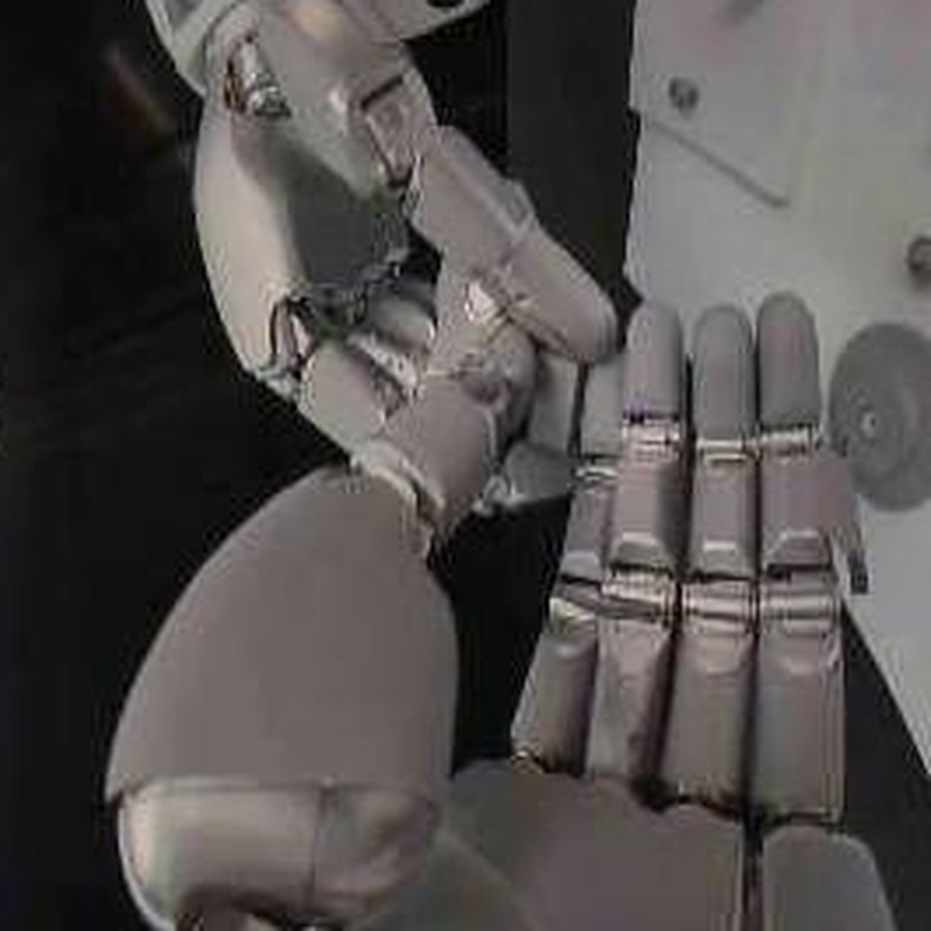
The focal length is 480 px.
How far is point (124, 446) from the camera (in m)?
0.88
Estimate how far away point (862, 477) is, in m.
0.15
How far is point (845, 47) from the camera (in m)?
0.12
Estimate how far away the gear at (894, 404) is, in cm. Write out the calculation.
Physical size ≈ 5.7 cm
Edge pixels: (894, 323), (894, 509)
Apparent size = 509 - 323 = 186 px
Depth = focal length · physical size / apparent size = 480 · 5.7 / 186 = 14.7 cm
